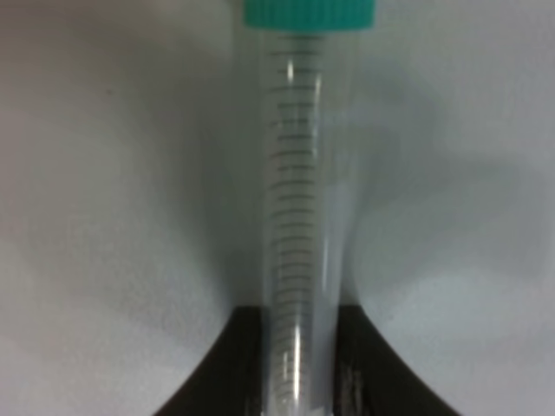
distance from camera to point <486, 83>?
Options: 2.8cm | 5.4cm | 10.2cm
10.2cm
camera to point <113, 148> distance pls
Options: 10.3cm | 5.7cm
10.3cm
what depth is point <412, 55> at
Options: 9.9cm | 35.7cm | 18.8cm
9.9cm
For this image, determine the depth of point <127, 324>.
Options: 25.1cm | 11.8cm
11.8cm
Estimate depth: point <266, 230>.
Options: 11.0cm | 24.3cm
11.0cm
